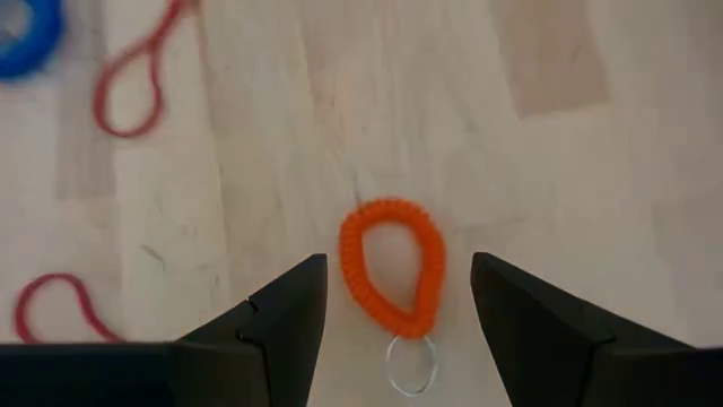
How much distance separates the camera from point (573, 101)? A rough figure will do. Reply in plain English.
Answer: 17 cm.
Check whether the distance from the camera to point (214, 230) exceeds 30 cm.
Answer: no
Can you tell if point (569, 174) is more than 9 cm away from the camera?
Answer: yes
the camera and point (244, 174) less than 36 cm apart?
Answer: yes
